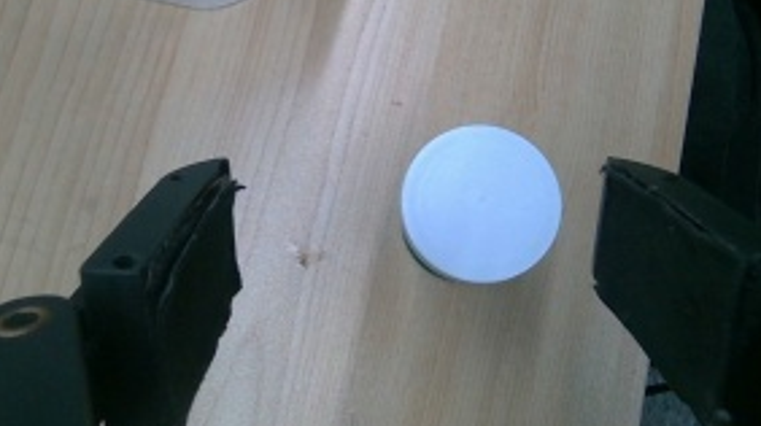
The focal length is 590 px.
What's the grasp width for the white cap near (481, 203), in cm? 4.0 centimetres
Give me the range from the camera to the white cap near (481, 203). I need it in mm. 147 millimetres
